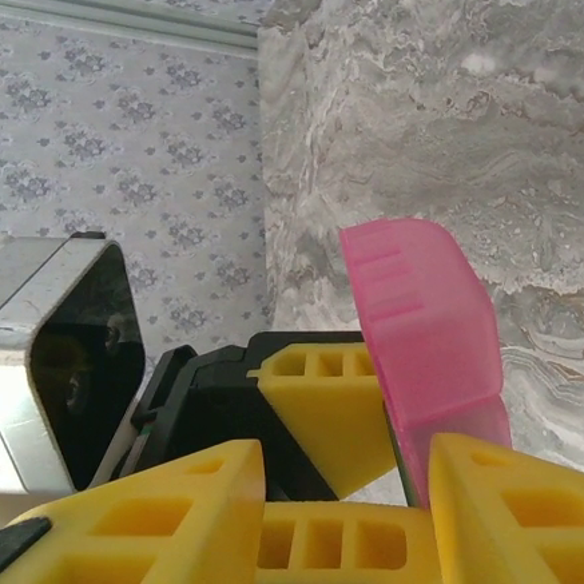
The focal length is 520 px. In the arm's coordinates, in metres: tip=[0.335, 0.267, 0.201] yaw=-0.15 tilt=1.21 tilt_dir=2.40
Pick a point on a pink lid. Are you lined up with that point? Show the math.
Pink lid: pixel (426, 316)
Where the gripper would land if lowered vertically: (407, 452)
Gap right in the image ≈ 0.013 m
Gap up in the image ≈ 0.025 m
Image right, in the arm's axes = (cos(yaw), sin(yaw)) = (cos(-0.15), sin(-0.15)) = (0.989, -0.149)
Image up, in the arm's axes = (-sin(yaw), cos(yaw)) = (0.149, 0.989)
Move = gap right * image right + gap up * image up = 0.013 * (0.989, -0.149) + 0.025 * (0.149, 0.989) = (0.017, 0.023) m
Target = tip + move = (0.335, 0.267) + (0.017, 0.023) = (0.352, 0.290) m
Length of the move = sqrt(0.017^2 + 0.023^2) = 0.029 m
Lined up (within 0.02 m)? 0.029 >= 0.02, so no
